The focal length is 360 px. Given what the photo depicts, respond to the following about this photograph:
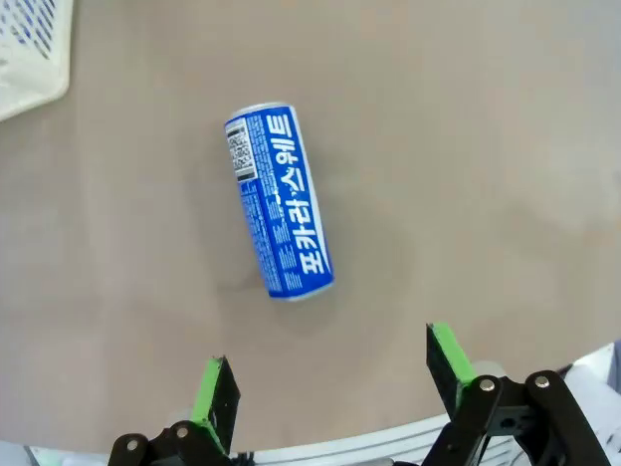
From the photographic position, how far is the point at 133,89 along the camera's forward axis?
10.48 inches

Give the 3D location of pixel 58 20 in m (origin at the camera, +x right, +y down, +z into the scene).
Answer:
(-0.233, -0.196, 0.231)

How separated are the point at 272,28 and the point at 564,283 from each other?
0.398m

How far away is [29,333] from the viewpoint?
276 mm

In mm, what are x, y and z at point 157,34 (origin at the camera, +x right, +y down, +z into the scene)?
(-134, -174, 264)

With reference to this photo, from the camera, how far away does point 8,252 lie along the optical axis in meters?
0.265

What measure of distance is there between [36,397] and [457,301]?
1.495ft

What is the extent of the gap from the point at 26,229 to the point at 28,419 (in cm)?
22.8

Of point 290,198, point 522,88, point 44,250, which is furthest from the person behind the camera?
point 522,88

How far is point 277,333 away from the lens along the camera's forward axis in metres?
0.302

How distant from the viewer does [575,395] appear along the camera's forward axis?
1.404 ft

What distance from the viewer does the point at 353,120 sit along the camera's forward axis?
0.290 meters

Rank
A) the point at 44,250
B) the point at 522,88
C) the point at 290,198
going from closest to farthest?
the point at 290,198, the point at 44,250, the point at 522,88

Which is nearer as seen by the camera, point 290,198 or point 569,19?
point 290,198

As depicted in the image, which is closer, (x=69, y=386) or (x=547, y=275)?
(x=69, y=386)

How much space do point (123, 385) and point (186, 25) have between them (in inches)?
13.19

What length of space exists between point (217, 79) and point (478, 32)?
0.831 ft

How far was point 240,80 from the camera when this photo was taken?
0.276 meters

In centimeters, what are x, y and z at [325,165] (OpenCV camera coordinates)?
(1.3, -5.5, 29.1)

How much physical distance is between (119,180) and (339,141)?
188mm

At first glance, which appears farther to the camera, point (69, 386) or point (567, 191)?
point (567, 191)

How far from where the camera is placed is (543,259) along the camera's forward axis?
0.326 m

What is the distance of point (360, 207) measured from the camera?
29.8cm
